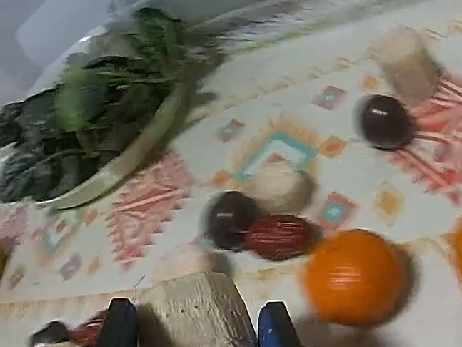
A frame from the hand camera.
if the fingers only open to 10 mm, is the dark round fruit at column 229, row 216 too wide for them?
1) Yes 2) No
1
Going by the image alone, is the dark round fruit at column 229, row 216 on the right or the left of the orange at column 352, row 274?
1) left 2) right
1
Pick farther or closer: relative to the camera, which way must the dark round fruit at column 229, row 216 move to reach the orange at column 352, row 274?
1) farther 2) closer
2
